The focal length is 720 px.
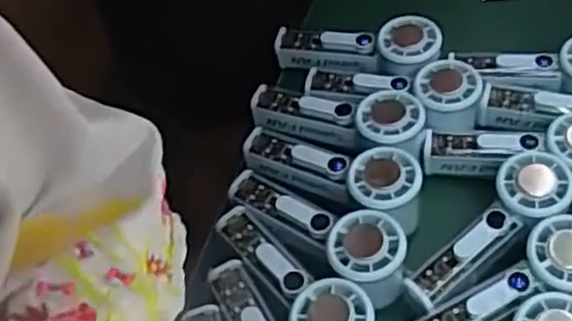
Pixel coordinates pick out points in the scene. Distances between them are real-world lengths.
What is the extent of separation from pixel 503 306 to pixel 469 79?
196 mm

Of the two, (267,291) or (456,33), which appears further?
(456,33)

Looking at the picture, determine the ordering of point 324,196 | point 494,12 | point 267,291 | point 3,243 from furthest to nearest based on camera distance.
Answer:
point 494,12 > point 324,196 > point 267,291 > point 3,243

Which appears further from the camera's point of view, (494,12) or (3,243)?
(494,12)

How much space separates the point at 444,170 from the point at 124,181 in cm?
37.9

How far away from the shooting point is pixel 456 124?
0.593 meters

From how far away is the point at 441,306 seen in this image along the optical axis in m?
0.513

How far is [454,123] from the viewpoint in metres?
0.593

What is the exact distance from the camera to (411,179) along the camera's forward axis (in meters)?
0.543

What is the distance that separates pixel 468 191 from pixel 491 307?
141 millimetres

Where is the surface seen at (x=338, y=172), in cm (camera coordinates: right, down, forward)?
(4.3, 1.0, 57.4)

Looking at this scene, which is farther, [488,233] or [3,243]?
[488,233]

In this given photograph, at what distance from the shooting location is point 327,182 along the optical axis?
58.2 centimetres

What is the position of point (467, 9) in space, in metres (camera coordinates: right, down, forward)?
(0.197, -0.164, 0.756)

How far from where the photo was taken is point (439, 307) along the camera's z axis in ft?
1.680

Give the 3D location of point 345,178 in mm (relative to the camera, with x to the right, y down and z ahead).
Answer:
(47, 14, 555)

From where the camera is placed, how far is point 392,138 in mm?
569

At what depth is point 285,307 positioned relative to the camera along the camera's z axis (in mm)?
513

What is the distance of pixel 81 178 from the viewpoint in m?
0.267

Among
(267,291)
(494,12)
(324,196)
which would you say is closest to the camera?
(267,291)

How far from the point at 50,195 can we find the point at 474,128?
429mm

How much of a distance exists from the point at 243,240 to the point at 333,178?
8.7 centimetres

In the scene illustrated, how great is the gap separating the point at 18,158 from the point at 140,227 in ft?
0.158
